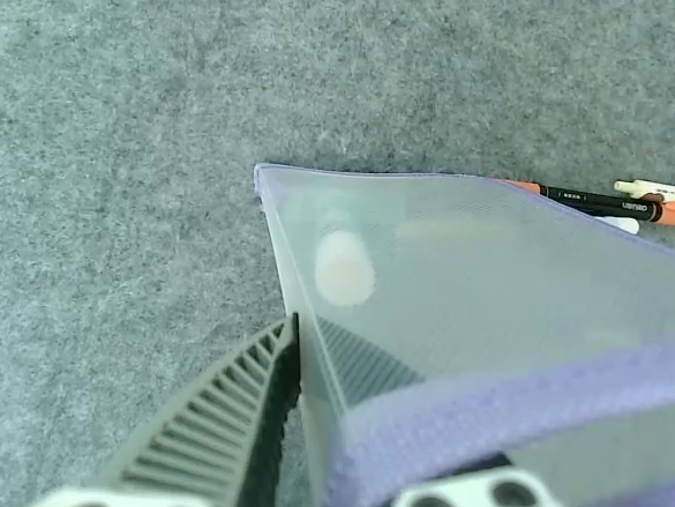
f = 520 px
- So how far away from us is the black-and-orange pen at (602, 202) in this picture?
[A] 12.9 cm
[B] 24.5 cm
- [B]
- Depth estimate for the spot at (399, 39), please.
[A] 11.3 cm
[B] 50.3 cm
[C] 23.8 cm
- [C]
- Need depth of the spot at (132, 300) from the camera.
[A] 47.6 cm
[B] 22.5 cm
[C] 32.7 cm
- [B]
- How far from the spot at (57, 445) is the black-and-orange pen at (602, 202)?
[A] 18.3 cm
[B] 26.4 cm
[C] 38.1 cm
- [B]
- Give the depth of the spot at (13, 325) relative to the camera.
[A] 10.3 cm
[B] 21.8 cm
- [B]
